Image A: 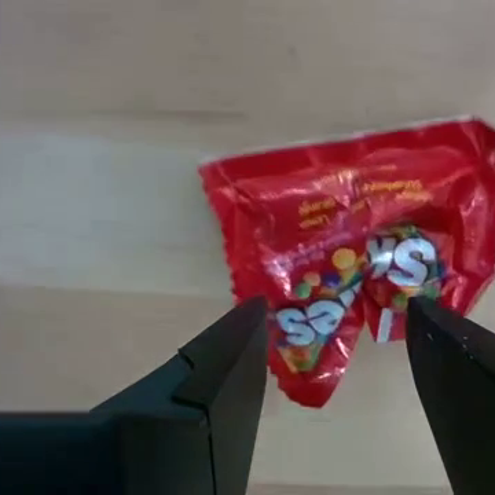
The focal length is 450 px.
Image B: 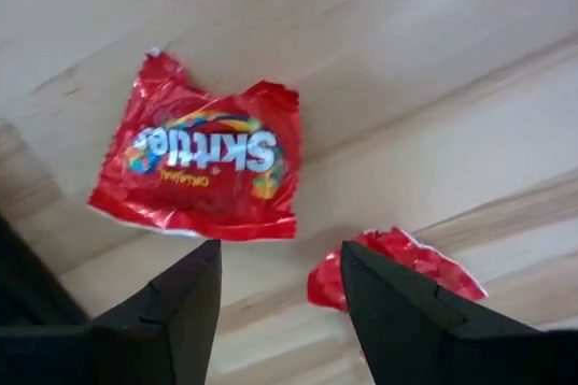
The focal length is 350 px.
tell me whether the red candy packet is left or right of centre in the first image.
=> Right
